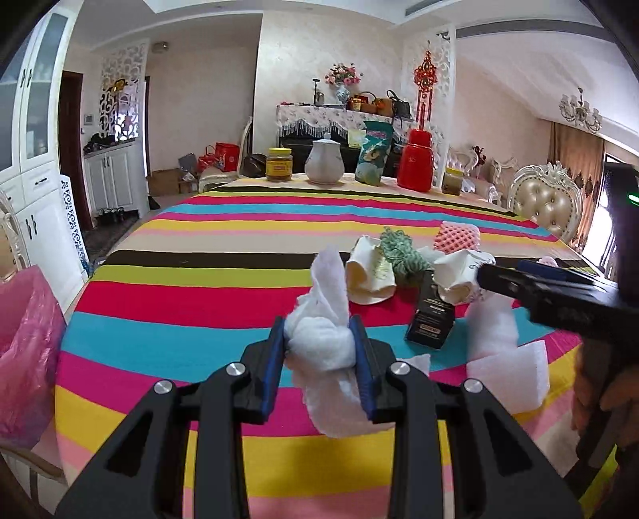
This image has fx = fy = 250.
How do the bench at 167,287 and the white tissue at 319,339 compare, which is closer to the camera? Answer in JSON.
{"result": "white tissue"}
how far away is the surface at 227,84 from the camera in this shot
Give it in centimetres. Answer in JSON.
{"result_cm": 283.7}
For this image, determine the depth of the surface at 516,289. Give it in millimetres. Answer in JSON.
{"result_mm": 121}
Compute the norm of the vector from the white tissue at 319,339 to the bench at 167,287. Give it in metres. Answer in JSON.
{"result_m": 0.248}
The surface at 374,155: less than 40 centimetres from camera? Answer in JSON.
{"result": false}
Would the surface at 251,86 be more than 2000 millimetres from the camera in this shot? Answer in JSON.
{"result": true}
